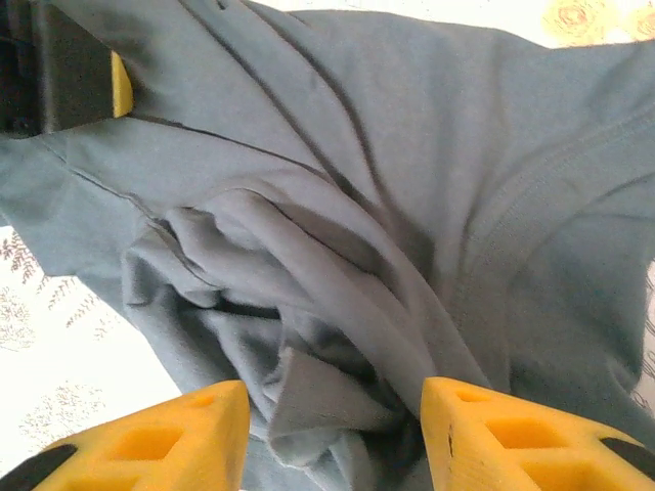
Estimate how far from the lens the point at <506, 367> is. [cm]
19.1
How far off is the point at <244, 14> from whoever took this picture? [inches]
9.2
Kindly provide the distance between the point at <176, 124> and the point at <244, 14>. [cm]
7.6
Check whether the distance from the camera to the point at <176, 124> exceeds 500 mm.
no
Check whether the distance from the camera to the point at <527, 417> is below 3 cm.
no
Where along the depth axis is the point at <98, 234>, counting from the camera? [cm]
23.6
